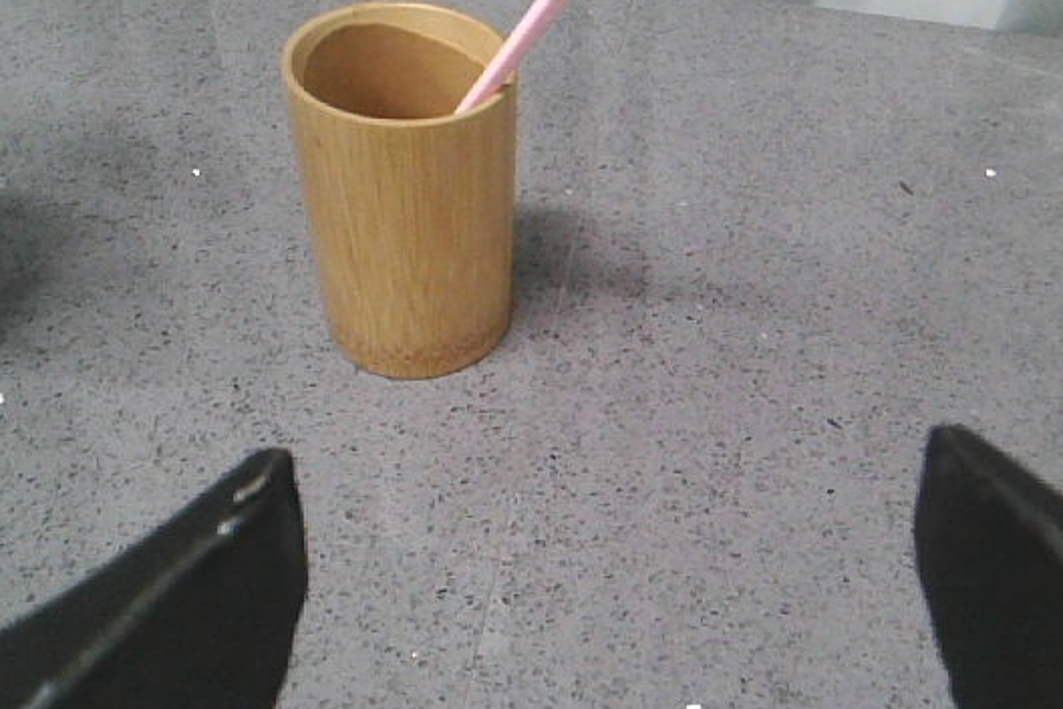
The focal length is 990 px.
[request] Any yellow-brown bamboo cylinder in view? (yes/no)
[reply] Yes
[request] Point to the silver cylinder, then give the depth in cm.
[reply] Can't see any silver cylinder
